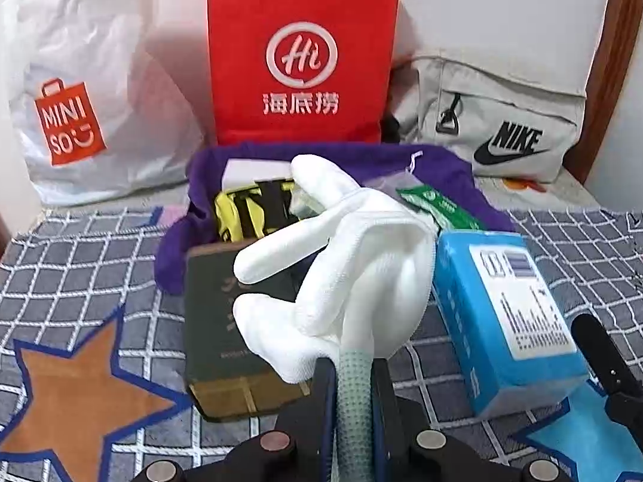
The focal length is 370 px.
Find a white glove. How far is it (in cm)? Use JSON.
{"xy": [363, 294], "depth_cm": 11.2}
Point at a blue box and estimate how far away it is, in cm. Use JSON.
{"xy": [516, 350], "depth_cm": 23.6}
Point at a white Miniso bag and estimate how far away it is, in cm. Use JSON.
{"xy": [104, 124], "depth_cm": 30.6}
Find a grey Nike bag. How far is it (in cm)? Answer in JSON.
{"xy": [489, 108], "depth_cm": 45.9}
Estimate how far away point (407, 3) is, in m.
0.448
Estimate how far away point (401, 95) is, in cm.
48.8
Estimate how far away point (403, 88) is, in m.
0.489
